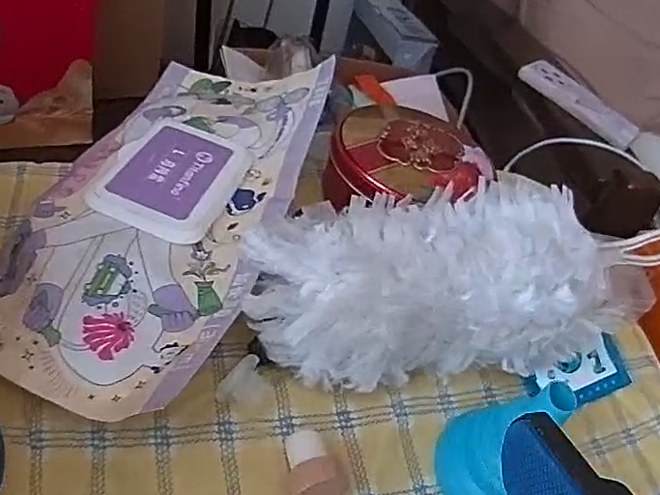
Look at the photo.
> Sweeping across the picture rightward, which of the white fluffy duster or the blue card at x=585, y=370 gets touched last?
the blue card
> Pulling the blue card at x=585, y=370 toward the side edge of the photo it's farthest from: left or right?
left
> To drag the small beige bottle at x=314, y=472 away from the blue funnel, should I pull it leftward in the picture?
yes
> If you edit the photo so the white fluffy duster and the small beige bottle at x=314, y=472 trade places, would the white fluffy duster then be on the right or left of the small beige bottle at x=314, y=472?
left
